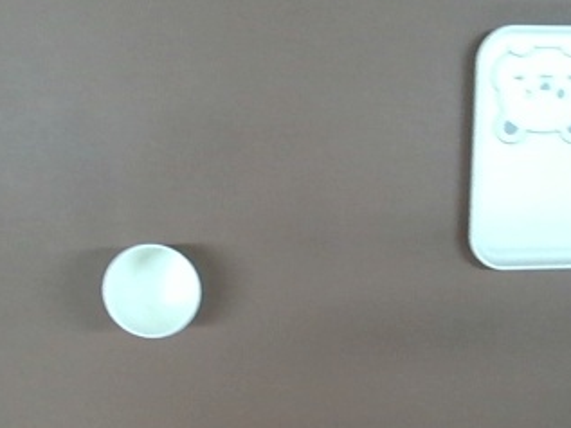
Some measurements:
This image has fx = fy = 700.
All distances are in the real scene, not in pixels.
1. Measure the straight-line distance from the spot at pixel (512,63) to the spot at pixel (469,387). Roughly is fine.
approximately 12 inches
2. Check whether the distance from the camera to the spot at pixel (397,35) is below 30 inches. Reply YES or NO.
YES
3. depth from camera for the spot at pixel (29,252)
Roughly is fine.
approximately 25 inches
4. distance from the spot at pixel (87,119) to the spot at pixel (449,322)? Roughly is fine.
approximately 15 inches
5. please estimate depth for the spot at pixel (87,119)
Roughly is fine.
approximately 25 inches
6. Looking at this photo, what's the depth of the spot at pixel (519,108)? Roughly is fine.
approximately 26 inches
